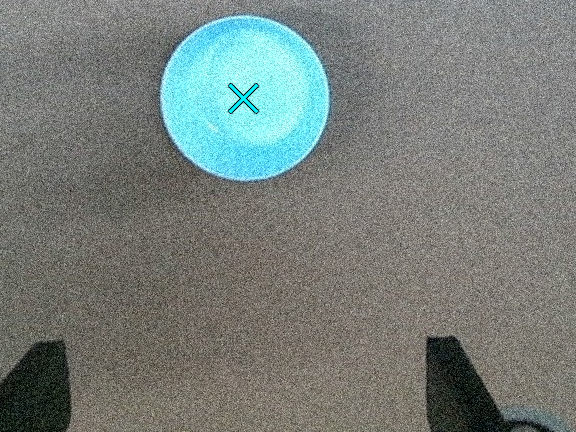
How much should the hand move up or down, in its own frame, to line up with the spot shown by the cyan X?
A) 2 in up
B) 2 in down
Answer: A
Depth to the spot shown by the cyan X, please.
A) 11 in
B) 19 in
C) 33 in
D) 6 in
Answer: B
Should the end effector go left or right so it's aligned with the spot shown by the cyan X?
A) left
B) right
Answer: A
